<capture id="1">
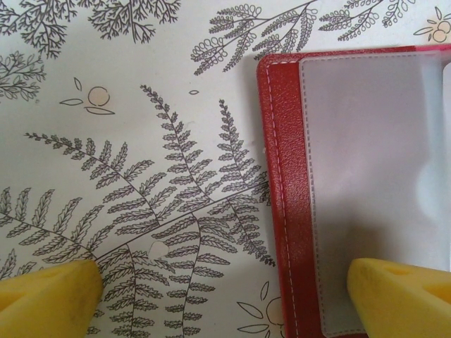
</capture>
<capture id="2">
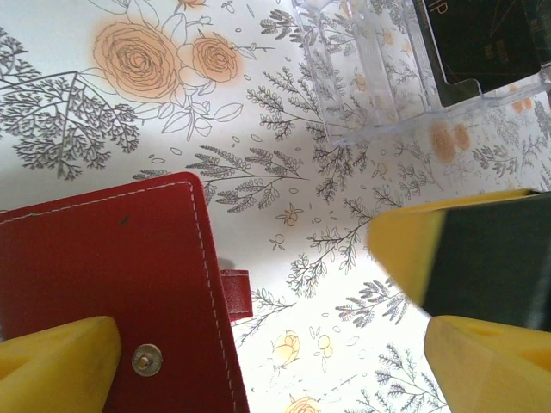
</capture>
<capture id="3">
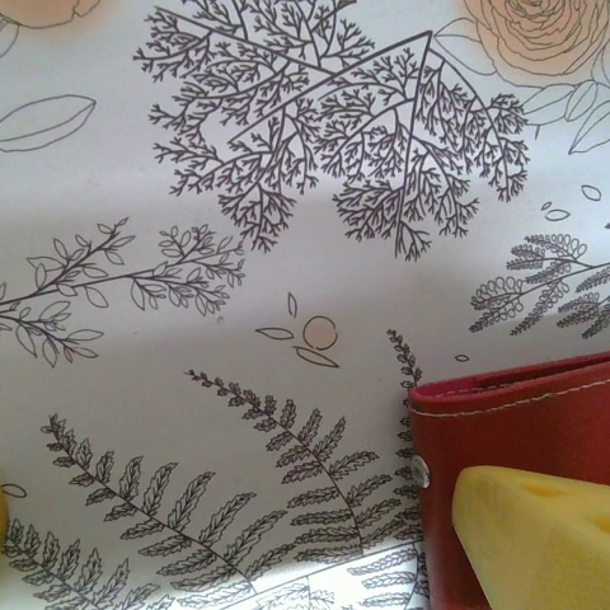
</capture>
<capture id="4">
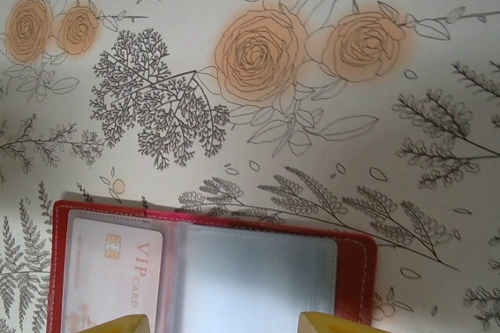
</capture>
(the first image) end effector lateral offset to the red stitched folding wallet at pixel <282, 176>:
16 millimetres to the right
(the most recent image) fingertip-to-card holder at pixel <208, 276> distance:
61 millimetres
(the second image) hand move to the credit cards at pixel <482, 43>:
126 millimetres to the right, 73 millimetres up, 164 millimetres forward
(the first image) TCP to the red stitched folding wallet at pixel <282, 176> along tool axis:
13 millimetres
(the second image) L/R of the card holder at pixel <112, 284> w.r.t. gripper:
left
